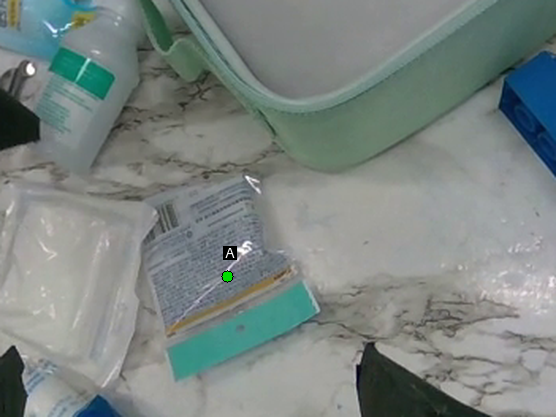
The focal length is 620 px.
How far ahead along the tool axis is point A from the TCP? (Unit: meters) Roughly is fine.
0.12
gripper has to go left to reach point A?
no
